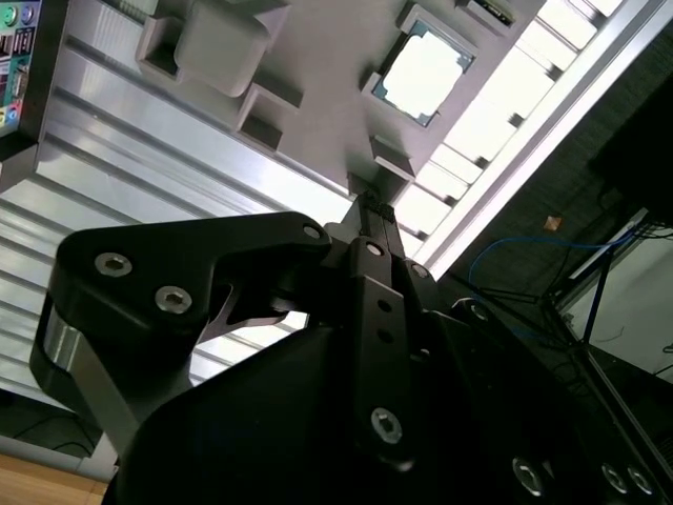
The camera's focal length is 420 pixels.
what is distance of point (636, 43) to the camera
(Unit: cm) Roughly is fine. approx. 28 cm
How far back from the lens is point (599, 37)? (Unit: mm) approx. 283 mm
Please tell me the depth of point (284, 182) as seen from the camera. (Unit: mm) approx. 337 mm
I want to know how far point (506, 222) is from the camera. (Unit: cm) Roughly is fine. approx. 128 cm
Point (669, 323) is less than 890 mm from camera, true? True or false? false
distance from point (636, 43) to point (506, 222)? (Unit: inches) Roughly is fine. approx. 41 in
